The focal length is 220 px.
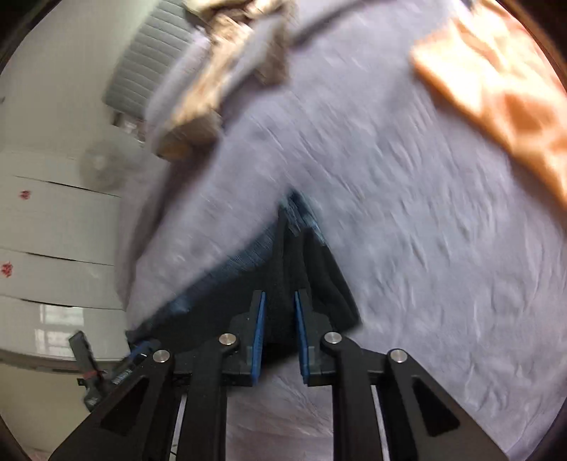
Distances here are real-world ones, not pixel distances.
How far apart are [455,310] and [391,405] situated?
0.384ft

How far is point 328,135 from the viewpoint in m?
0.214

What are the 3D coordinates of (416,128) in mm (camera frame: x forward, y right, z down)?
(150, 127, -104)

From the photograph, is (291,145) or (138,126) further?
(138,126)

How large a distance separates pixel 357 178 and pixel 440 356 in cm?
17.3

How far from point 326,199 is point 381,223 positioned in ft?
0.201

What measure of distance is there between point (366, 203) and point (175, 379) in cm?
18.7

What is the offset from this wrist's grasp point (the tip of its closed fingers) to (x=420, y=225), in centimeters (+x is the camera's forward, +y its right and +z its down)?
(1.8, 11.2, -5.0)

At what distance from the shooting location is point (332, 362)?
6.8cm

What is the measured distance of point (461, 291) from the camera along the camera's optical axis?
0.383ft

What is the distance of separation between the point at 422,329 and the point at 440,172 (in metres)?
0.127

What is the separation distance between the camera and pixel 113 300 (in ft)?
4.441

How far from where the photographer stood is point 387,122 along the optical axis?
6.69 inches

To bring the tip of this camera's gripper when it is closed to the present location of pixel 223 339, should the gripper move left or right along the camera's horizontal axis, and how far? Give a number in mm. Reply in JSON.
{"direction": "left", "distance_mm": 22}

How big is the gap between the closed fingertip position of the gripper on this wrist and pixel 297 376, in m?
0.126

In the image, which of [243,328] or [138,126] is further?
[138,126]

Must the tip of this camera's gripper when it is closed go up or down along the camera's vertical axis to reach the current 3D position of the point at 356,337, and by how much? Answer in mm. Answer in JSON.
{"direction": "down", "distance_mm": 46}

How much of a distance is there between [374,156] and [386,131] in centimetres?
3.1

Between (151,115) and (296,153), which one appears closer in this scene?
(296,153)

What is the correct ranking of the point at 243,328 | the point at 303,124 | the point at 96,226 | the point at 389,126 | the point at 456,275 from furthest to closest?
the point at 96,226
the point at 303,124
the point at 389,126
the point at 456,275
the point at 243,328

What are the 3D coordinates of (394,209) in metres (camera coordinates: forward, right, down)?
(0.164, 0.097, -0.027)

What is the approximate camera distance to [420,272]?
14.3 centimetres

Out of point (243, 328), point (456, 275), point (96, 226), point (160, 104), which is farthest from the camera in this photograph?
point (96, 226)

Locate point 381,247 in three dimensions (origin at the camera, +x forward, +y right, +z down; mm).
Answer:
(168, 86, 4)

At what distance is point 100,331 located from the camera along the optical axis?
116.6cm

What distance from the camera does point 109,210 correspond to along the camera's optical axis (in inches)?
63.56

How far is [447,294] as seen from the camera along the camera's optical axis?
124mm
